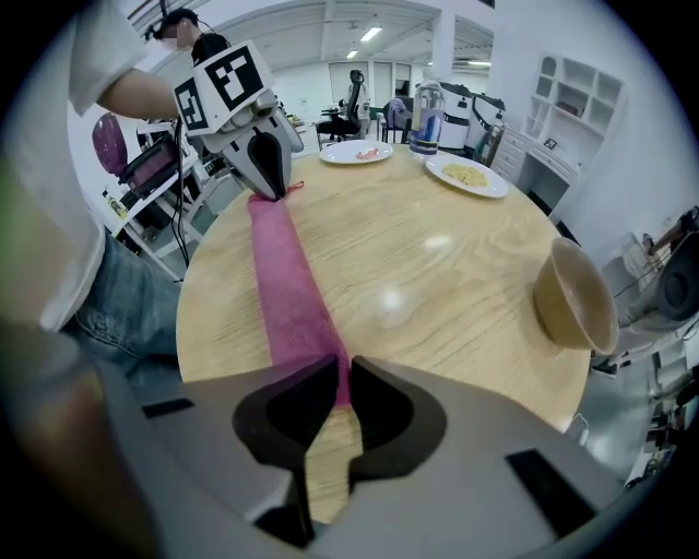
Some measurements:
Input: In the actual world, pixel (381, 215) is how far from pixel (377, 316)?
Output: 0.124 metres
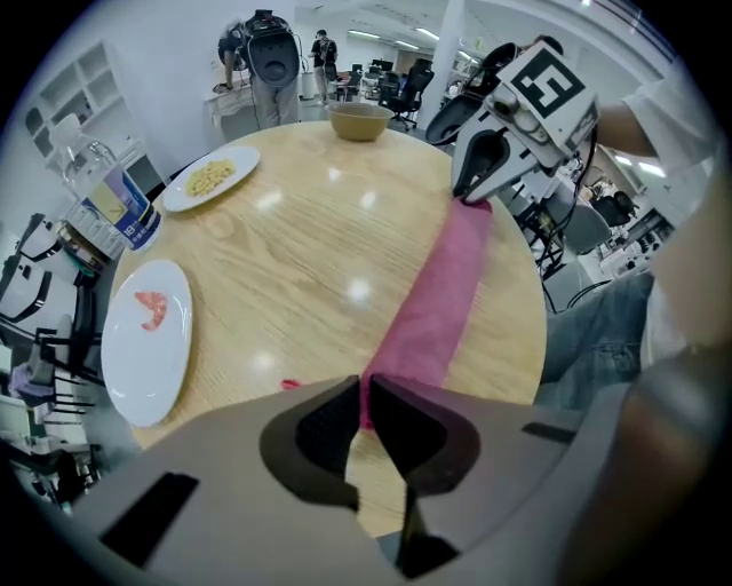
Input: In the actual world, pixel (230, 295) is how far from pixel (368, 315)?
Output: 0.113 metres
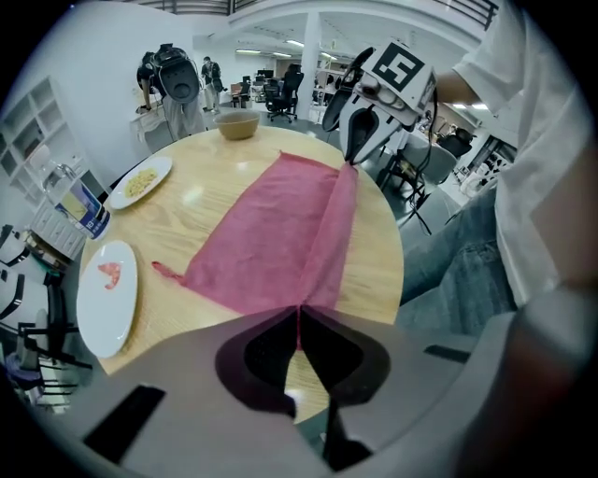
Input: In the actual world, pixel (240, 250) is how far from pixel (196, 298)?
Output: 0.068 metres
